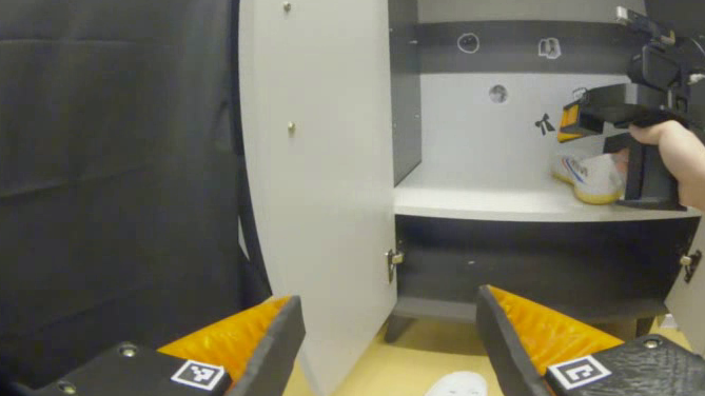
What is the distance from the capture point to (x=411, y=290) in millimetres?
562

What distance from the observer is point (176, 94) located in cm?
80.9

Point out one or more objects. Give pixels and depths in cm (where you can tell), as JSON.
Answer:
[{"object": "black cloth wall", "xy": [73, 119]}, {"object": "shelf", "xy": [484, 201], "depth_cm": 42.3}]

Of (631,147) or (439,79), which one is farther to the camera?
(439,79)

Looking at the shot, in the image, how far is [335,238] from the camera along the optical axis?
0.312m

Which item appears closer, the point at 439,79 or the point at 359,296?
the point at 359,296

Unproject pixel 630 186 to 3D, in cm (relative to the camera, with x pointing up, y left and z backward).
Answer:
(-0.5, -31.2, -28.8)

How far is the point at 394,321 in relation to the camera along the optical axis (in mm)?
568

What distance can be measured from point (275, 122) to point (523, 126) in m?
0.535

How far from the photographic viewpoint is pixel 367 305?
1.329 ft

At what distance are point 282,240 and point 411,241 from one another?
52.6cm

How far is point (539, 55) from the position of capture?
0.509 metres

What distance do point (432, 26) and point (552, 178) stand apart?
402mm

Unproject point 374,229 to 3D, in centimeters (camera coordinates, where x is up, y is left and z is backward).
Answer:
(-4.2, -2.5, -39.7)

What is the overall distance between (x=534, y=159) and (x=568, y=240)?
227 mm

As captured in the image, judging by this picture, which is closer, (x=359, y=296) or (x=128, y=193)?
(x=359, y=296)

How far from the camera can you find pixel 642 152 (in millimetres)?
267

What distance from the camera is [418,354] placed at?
545 millimetres
